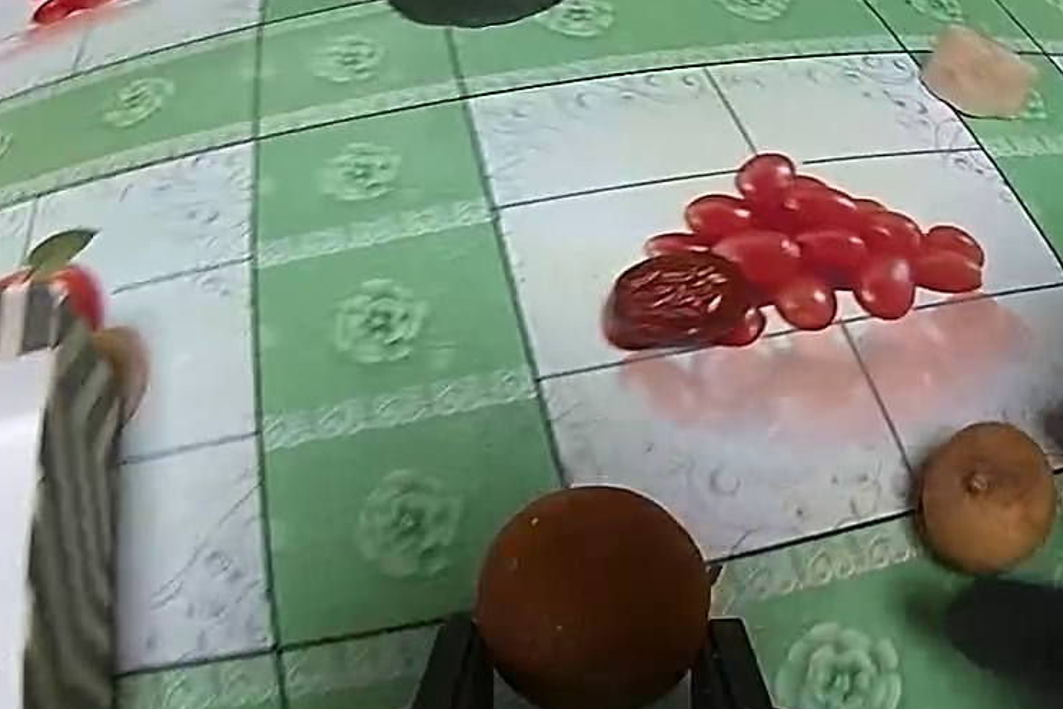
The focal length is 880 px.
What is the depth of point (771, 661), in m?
0.148
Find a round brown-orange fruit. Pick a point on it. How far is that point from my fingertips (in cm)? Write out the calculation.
Where the fingertips would meet: at (586, 649), depth ~ 13.1 cm
Round brown-orange fruit: at (593, 602), depth ~ 10.6 cm
Forward = object depth - fingertip depth = 10.6 - 13.1 = -2.5 cm
Right of the fingertips ~ 0.1 cm
Down from the fingertips ~ -1.2 cm
Straight-line distance = sqrt(forward**2 + right**2 + down**2) = sqrt((-2.5)**2 + 0.1**2 + (-1.2)**2) = 2.8 cm
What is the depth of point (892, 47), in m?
0.245
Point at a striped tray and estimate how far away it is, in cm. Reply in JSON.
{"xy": [66, 513], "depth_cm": 13.2}
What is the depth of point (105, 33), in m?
0.255
